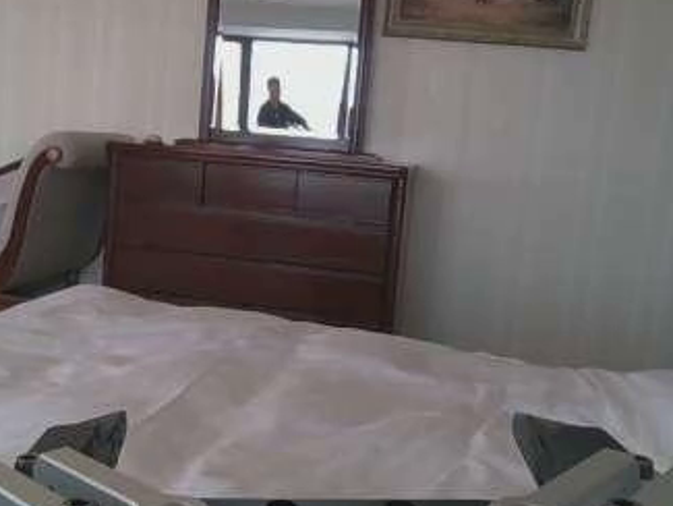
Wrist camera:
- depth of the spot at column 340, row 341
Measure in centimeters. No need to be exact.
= 143
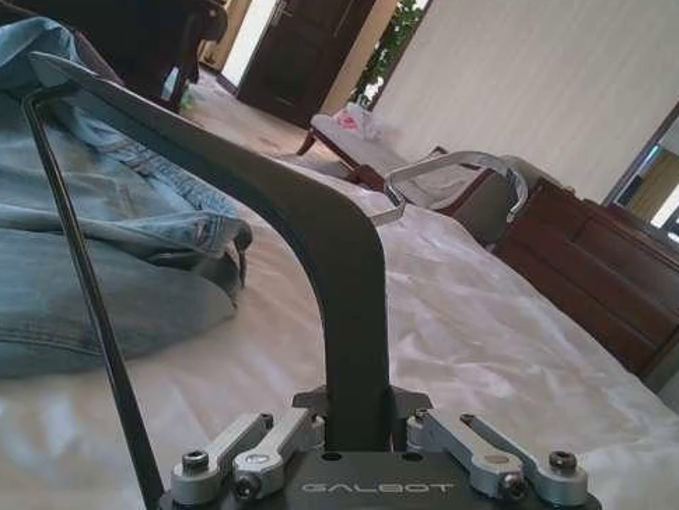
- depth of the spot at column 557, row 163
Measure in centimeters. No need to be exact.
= 381
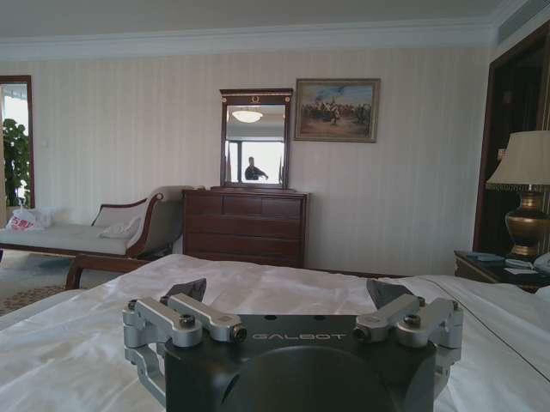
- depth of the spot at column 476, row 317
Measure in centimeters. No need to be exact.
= 90
